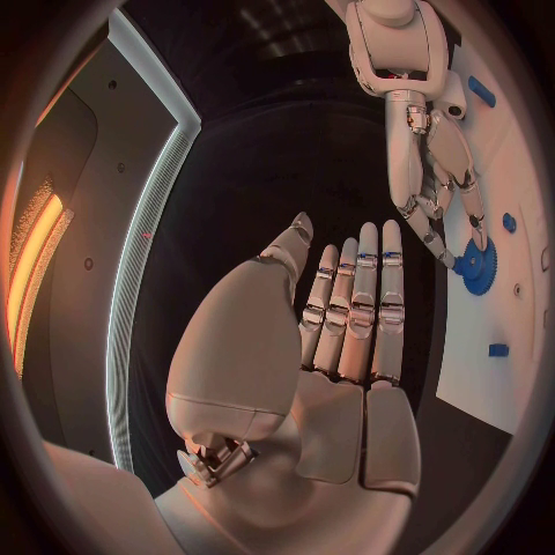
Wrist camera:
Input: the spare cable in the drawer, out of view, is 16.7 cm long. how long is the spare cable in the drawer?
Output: 16.7 cm
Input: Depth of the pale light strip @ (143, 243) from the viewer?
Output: 88.7 cm.
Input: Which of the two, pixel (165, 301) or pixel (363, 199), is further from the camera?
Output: Pixel (165, 301).
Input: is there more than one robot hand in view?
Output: yes, there are two robot hands in view.
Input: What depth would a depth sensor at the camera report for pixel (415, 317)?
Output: 33.4 cm.
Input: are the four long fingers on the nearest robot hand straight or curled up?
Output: straight
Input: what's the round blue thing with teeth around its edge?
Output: a gear
